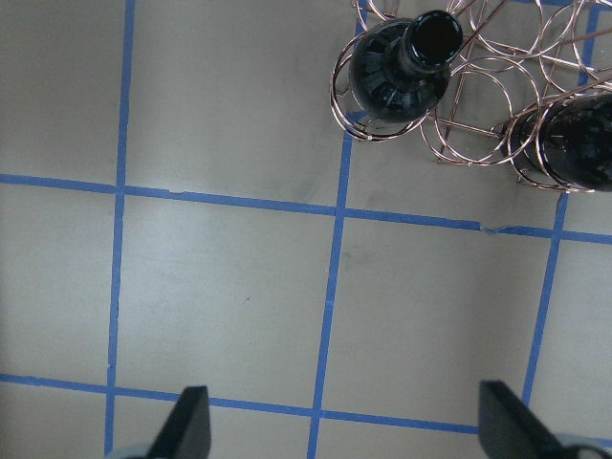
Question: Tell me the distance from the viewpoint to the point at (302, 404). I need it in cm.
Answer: 51.9

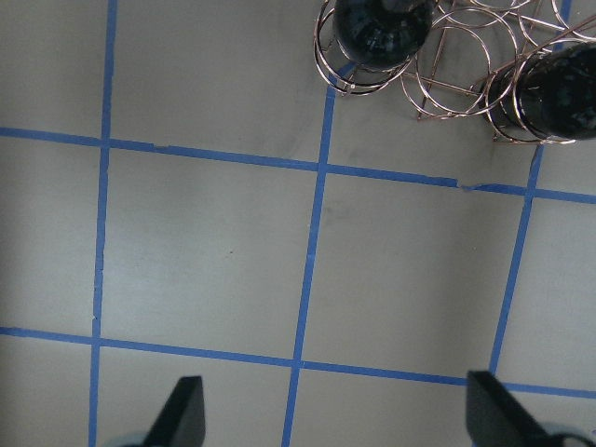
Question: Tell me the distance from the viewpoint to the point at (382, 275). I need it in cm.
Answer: 50.6

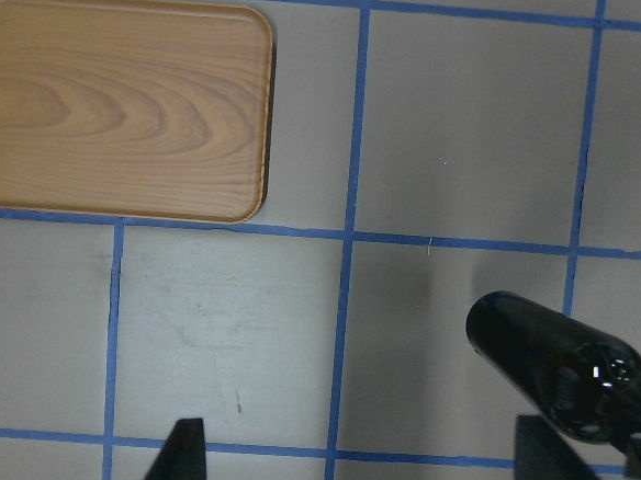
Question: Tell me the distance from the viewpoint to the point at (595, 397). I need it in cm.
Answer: 30.7

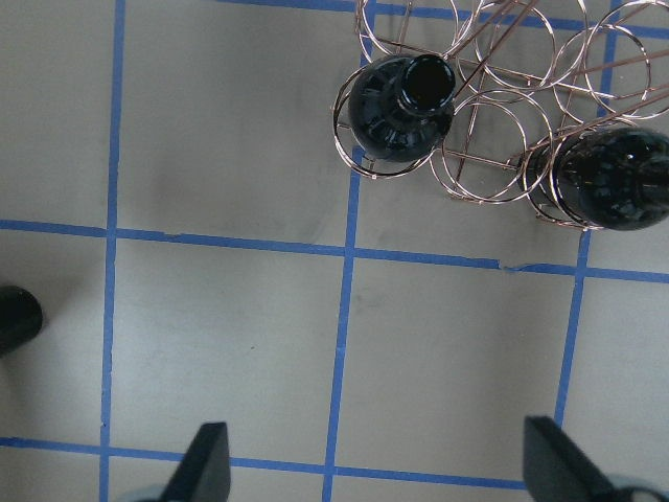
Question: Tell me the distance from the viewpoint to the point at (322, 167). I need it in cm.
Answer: 48.5

